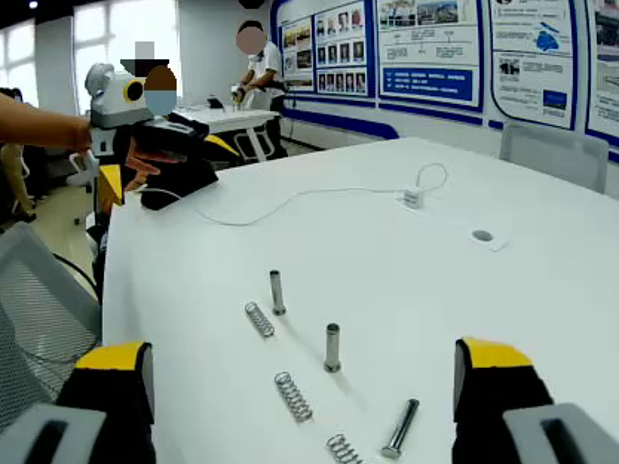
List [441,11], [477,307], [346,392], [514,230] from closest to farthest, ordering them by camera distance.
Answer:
1. [346,392]
2. [477,307]
3. [514,230]
4. [441,11]

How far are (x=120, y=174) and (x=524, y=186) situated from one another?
91.1 cm

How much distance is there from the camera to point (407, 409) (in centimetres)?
23.1

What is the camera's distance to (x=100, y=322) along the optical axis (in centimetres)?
35.6

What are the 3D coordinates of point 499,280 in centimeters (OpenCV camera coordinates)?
(27.0, 7.7, 38.5)

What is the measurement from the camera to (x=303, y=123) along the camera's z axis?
14.196ft

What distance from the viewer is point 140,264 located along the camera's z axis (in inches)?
18.08

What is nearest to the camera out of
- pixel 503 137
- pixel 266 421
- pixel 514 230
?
pixel 266 421

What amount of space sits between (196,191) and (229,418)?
620 mm

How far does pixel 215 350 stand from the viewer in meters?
0.312

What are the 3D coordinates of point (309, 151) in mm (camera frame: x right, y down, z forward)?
(1, -1126, 4302)

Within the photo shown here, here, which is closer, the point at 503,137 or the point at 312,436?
the point at 312,436

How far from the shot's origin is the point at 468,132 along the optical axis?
216.8 cm

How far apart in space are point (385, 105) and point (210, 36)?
3.094 meters

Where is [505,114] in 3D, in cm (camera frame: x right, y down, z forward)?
(142.5, -80.3, 181.6)

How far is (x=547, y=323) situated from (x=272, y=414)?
331 mm

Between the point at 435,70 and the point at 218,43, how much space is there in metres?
3.496

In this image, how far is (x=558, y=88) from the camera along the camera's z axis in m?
1.372

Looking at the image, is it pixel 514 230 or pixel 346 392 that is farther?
pixel 514 230

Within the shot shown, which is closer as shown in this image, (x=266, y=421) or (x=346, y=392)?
(x=266, y=421)

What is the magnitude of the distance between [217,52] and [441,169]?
179.42 inches

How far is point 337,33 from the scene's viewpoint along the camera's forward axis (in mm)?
3076

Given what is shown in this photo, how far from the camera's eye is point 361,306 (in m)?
0.373
